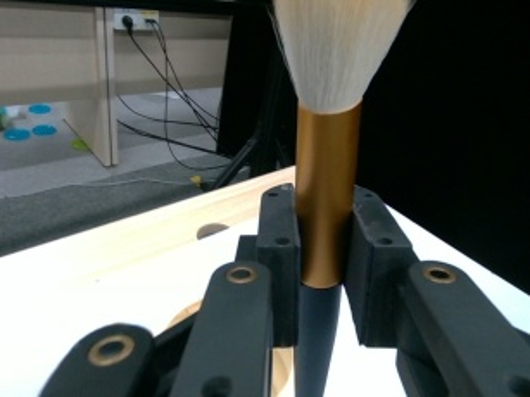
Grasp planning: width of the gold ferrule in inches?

0.5

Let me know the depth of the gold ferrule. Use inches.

3.2

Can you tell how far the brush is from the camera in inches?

2.7

